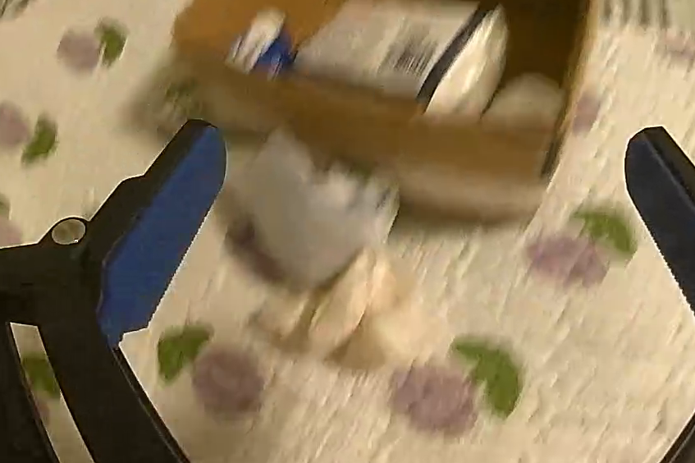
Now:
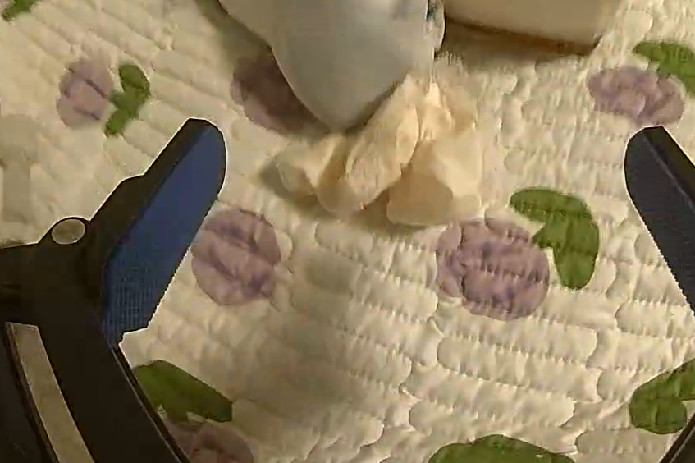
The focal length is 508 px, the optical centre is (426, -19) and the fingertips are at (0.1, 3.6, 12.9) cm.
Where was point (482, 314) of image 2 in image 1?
[424, 434]
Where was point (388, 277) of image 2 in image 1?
[348, 403]
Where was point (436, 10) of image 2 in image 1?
[389, 196]
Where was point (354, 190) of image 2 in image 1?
[319, 339]
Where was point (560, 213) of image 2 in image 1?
[492, 354]
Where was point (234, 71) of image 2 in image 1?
[227, 230]
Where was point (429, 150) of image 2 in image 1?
[373, 318]
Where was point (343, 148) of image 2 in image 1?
[312, 303]
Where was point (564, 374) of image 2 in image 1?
out of view
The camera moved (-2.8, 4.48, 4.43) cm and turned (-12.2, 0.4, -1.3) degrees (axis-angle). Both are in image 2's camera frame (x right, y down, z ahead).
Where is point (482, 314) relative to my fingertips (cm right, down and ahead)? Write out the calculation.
Same point in image 1: (424, 434)
Lens distortion: too large to triangulate
Depth by eye ≈ 16.3 cm
Right of the camera ≈ 2.2 cm
Down from the camera ≈ 12.7 cm
Offset = (right, down, depth) - fingertips = (2.2, 12.7, 16.3) - (0.1, 3.6, 12.9) = (2.1, 9.1, 3.4) cm
Is that point where the fingertips would close? no
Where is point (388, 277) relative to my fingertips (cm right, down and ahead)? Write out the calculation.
Same point in image 1: (348, 403)
Lens distortion: too large to triangulate
Depth by eye ≈ 17.4 cm
Right of the camera ≈ -1.5 cm
Down from the camera ≈ 11.6 cm
Offset = (right, down, depth) - fingertips = (-1.5, 11.6, 17.4) - (0.1, 3.6, 12.9) = (-1.6, 8.0, 4.5) cm
Is that point where the fingertips would close? no
